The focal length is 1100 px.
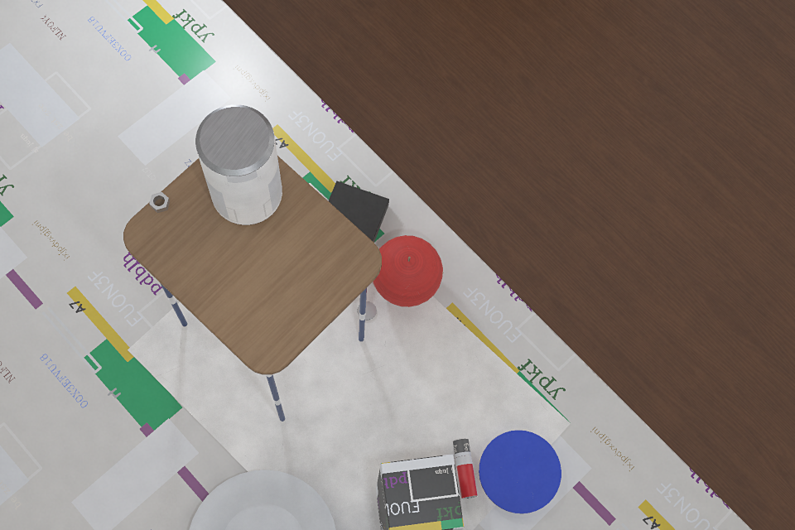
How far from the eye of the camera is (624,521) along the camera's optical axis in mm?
1240

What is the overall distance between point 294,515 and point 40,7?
0.73 meters

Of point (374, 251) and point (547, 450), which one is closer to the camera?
point (374, 251)

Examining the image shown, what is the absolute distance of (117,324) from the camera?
4.228 feet

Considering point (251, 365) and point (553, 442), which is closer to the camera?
point (251, 365)

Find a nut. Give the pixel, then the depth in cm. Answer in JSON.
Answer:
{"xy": [158, 197], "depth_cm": 102.2}

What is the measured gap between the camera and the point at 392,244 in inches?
49.71

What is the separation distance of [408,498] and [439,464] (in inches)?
1.70

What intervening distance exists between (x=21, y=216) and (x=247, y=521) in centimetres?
46.1

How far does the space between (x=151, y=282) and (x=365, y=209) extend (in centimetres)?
27.1

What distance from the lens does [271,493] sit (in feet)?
4.01

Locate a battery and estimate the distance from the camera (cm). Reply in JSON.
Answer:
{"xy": [464, 469], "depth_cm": 123.3}

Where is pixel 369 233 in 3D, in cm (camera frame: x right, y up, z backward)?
(-3.3, 3.8, -131.6)

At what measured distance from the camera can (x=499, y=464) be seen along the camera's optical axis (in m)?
1.25

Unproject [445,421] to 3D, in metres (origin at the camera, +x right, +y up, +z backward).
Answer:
(0.056, -0.180, -1.268)

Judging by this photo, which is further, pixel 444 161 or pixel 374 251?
pixel 444 161

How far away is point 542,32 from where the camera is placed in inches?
90.51

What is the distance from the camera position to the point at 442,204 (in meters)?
2.16

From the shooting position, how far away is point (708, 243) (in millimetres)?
2161
